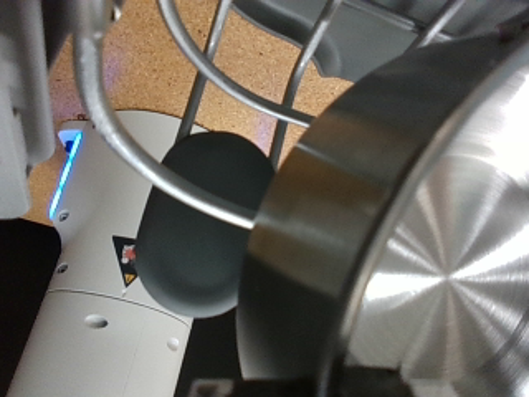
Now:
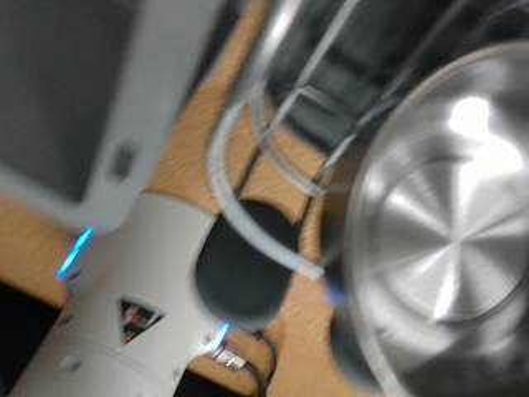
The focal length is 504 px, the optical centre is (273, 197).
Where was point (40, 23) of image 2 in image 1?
out of view
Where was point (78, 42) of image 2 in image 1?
out of view
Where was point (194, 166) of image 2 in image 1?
[166, 70]
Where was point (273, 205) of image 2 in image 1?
[238, 134]
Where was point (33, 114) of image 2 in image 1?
out of view
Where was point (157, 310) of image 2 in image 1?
hidden
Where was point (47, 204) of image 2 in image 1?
out of view
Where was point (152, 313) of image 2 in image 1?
hidden
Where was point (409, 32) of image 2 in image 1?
out of view
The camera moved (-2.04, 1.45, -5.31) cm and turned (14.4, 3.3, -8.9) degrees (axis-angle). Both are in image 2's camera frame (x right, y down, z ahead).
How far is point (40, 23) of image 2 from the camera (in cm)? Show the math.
Same point in image 1: out of view, so can't triangulate
Depth by eye ≈ 22.3 cm
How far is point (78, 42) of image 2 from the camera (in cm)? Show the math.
Same point in image 1: out of view, so can't triangulate
Depth by eye ≈ 22.7 cm
